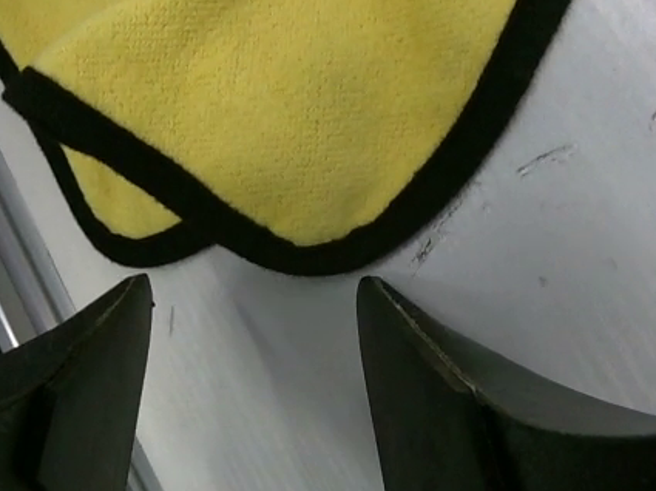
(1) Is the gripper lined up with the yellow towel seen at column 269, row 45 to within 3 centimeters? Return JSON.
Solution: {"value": false}
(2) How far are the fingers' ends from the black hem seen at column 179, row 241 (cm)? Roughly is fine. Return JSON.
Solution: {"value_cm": 4}
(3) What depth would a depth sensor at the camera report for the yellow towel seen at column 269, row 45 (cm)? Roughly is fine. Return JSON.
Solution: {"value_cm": 14}
